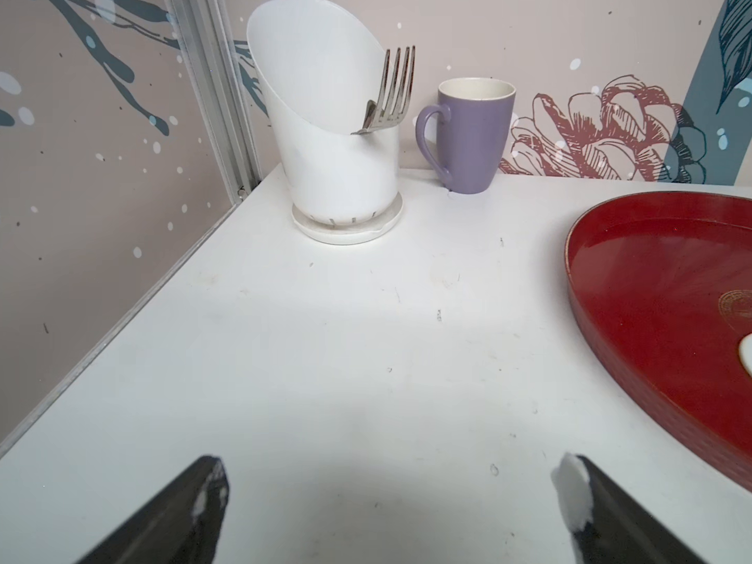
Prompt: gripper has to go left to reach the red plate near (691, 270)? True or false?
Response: false

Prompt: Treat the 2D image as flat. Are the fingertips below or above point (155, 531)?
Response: above

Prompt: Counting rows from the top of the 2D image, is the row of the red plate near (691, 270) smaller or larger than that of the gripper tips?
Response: smaller

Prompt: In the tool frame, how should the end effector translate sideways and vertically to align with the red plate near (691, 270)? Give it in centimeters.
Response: right: 25.6 centimeters / down: 4.9 centimeters

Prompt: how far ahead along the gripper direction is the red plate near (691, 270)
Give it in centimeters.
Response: ~20.8 centimeters

